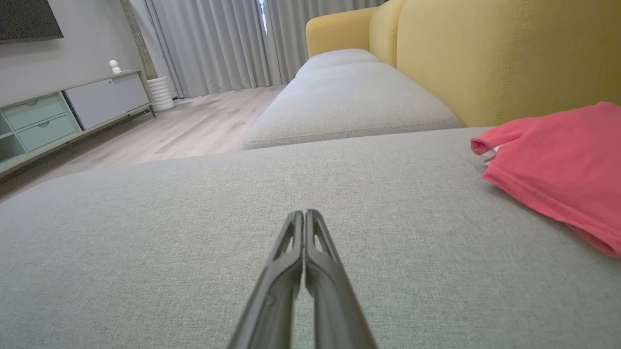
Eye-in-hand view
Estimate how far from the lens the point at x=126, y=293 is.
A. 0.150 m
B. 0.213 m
B. 0.213 m
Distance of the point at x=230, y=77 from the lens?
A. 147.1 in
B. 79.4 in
A. 147.1 in
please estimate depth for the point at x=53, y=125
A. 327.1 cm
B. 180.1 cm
B. 180.1 cm
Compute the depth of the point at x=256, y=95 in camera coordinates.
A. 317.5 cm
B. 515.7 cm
A. 317.5 cm
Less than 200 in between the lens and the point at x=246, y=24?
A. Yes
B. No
A. Yes
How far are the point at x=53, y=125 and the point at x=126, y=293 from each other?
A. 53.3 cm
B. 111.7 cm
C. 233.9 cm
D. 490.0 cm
C. 233.9 cm
